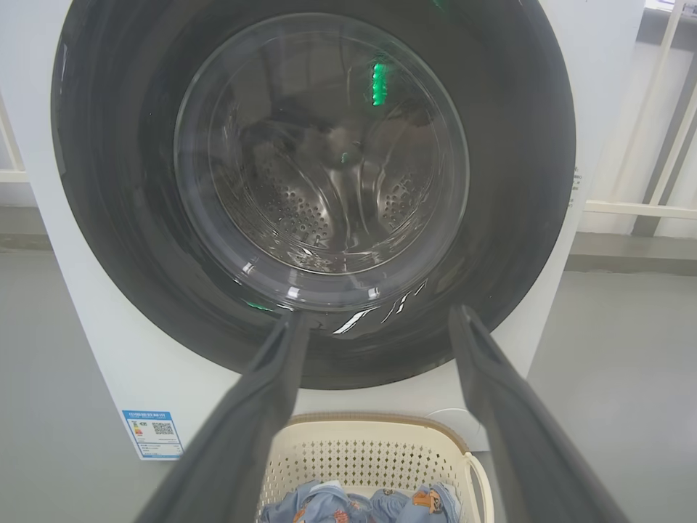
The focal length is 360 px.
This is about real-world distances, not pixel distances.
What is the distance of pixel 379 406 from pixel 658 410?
64.7 centimetres

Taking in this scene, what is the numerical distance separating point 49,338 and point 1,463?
0.360m

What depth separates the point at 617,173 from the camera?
1285 mm

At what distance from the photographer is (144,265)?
40.0cm

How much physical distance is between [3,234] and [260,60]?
56.11 inches

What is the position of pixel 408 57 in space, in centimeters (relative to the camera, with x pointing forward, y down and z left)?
(32.5, -18.3, -5.5)

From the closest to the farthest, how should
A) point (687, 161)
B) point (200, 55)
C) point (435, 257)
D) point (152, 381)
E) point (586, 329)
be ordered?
point (200, 55)
point (435, 257)
point (152, 381)
point (586, 329)
point (687, 161)

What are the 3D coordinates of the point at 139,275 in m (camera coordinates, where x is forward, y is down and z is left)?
(0.401, 0.016, 0.219)

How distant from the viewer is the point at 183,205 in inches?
15.92

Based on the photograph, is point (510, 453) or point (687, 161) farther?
point (687, 161)

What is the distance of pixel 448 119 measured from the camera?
1.138ft

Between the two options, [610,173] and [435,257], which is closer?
[435,257]

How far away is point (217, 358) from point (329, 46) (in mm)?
353

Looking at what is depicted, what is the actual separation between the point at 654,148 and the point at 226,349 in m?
1.640

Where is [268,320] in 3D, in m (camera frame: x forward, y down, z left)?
(0.431, 0.071, 0.092)

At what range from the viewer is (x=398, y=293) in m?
0.439

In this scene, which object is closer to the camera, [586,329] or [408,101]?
[408,101]

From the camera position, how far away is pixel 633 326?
3.117 feet

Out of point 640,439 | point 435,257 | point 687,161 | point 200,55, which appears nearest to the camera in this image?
point 200,55

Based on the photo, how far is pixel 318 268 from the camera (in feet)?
1.525

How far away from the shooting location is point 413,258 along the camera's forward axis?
17.13 inches

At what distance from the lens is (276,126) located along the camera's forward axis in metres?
0.390

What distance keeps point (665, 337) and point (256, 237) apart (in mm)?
1142
